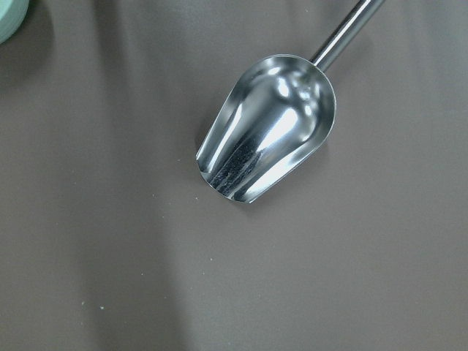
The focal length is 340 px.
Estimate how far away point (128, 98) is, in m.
0.34
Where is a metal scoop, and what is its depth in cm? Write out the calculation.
Position in the image: (267, 146)
Opposite edges: (255, 65), (334, 119)
Size in pixels = √((334 − 255)² + (119 − 65)²) = 96 px
True size ≈ 9.0 cm
Depth = focal length × true size ÷ size in pixels = 340 × 9.0 ÷ 96 = 31.9 cm
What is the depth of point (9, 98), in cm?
33.4
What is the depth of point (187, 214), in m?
0.34
